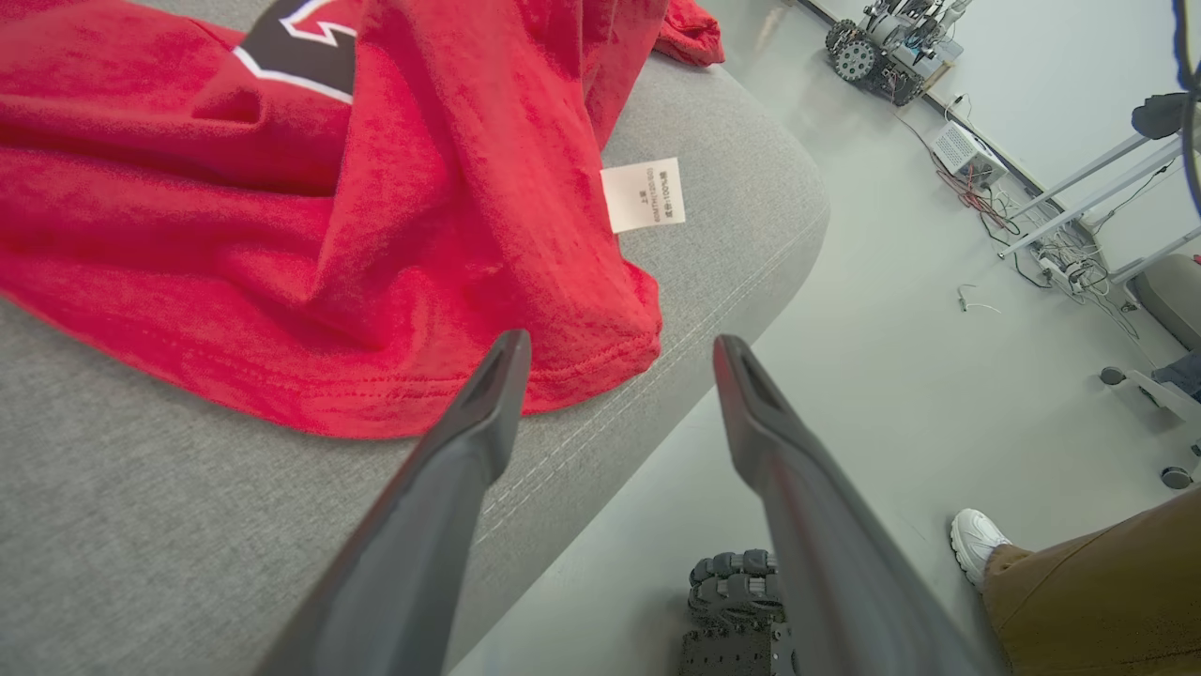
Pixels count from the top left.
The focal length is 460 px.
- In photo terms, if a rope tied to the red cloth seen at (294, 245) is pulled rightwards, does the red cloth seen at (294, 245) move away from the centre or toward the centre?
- toward the centre
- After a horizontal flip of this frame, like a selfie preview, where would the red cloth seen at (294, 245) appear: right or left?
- right
